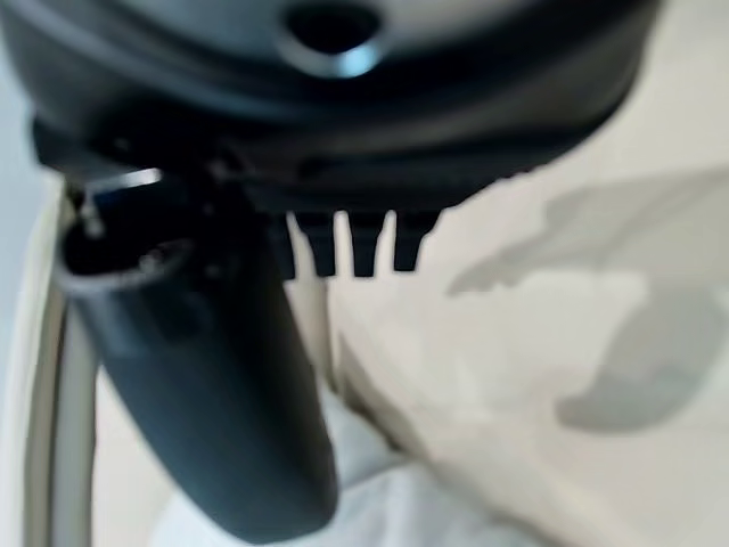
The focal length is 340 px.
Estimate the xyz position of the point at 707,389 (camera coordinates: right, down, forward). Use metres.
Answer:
(0.148, 0.045, 0.146)

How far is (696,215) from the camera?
0.15 metres

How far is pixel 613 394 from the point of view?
0.584 feet

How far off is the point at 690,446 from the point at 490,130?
0.598 ft

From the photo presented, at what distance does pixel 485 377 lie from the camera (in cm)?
24.8

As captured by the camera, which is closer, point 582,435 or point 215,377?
point 215,377

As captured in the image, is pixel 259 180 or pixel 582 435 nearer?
pixel 259 180

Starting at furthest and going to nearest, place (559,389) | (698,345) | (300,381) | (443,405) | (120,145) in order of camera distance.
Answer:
1. (443,405)
2. (559,389)
3. (698,345)
4. (300,381)
5. (120,145)

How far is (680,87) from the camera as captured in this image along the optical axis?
157 millimetres

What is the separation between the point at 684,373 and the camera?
0.503 ft

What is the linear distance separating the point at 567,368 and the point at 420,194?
17.6cm

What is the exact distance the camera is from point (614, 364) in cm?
17.8

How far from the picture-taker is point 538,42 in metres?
0.05

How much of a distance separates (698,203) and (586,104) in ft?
0.47

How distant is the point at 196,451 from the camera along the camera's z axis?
6.7 centimetres

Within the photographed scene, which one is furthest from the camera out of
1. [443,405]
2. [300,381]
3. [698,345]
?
[443,405]

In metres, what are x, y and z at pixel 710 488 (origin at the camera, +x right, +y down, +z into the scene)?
(0.149, 0.087, 0.144)

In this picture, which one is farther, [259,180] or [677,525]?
[677,525]

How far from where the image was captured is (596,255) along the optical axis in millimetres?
186

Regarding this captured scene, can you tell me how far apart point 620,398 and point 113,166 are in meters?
0.22

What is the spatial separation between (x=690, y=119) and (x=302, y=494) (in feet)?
0.71

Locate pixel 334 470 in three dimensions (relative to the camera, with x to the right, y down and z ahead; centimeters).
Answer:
(-0.7, 4.5, 8.3)
